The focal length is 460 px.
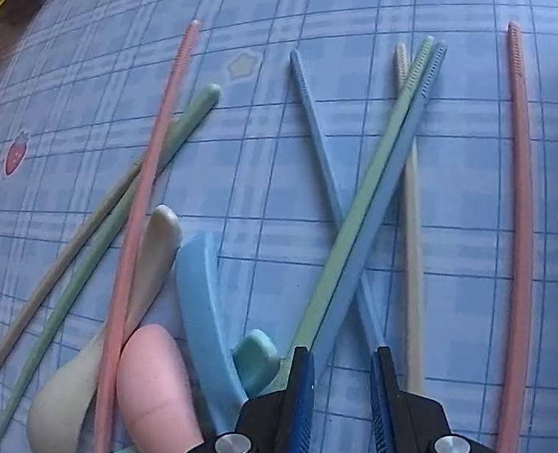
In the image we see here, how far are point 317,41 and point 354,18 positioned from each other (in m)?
0.019

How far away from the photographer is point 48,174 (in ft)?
0.795

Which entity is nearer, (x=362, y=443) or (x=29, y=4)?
(x=362, y=443)

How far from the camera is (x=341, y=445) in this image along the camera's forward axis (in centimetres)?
13.8

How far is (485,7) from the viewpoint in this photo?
0.530 feet

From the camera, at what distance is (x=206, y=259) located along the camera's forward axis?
164mm

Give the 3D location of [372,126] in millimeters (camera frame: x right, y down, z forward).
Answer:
(35, -38, 166)

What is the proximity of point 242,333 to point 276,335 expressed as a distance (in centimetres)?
1.4

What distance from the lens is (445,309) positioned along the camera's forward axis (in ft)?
0.450

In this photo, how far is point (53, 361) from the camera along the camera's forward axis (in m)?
0.202

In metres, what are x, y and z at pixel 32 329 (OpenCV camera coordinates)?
(-0.134, 0.053, 0.215)

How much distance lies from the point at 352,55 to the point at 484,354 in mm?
129

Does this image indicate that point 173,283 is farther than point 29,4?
No

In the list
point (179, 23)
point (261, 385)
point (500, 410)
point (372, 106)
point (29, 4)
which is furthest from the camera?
point (29, 4)

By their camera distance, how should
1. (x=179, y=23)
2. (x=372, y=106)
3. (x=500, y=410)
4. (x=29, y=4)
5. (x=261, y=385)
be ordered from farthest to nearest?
(x=29, y=4) > (x=179, y=23) > (x=372, y=106) > (x=261, y=385) > (x=500, y=410)

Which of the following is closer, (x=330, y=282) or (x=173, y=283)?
(x=330, y=282)

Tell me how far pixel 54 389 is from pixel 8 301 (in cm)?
8.2

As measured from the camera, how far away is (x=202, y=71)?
0.212 m

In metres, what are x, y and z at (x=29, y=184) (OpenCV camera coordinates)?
(-0.154, -0.027, 0.249)

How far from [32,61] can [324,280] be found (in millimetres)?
293

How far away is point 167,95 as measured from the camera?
0.212 m

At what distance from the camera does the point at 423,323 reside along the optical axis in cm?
13.8

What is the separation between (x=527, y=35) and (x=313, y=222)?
0.377 ft
